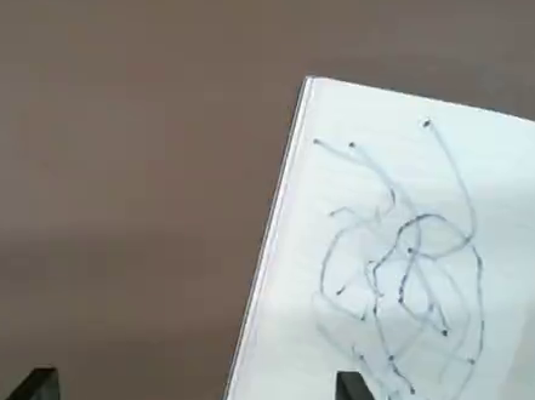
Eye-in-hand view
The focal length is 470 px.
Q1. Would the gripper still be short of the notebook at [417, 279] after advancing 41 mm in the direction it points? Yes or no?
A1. yes

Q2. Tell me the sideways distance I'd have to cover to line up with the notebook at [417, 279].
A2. My estimate is 0.111 m to the right.

